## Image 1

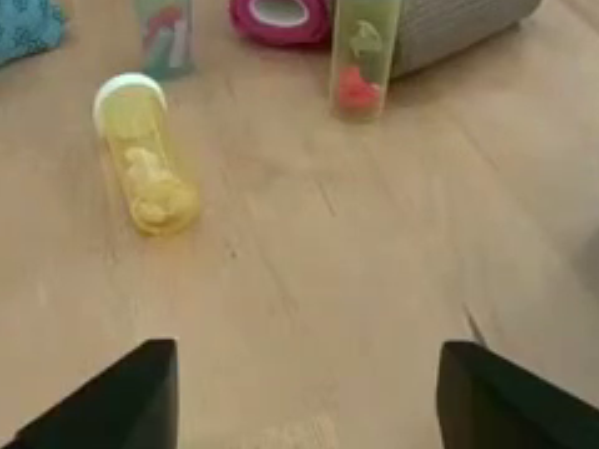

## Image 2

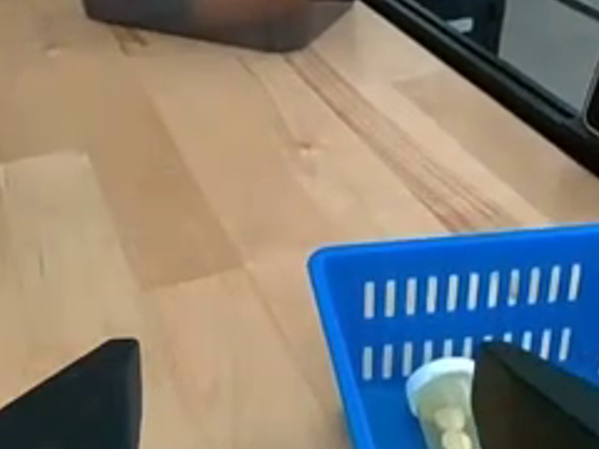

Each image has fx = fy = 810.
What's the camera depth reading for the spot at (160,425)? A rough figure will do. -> 0.30 meters
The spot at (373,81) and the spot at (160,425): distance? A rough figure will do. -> 0.30 meters
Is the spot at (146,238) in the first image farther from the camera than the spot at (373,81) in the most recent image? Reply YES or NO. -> NO
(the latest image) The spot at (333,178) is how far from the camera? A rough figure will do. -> 0.44 meters
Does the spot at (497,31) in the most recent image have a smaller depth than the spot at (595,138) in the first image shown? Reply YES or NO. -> NO
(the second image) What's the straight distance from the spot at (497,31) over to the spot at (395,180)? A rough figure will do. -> 0.50 meters
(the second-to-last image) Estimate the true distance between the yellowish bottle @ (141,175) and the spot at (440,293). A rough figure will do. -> 0.12 meters
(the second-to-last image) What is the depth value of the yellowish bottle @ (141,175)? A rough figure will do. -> 0.31 meters
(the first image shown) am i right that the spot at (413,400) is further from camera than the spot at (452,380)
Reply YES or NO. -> YES
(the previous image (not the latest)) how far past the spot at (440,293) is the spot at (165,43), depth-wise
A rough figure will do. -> 0.07 meters
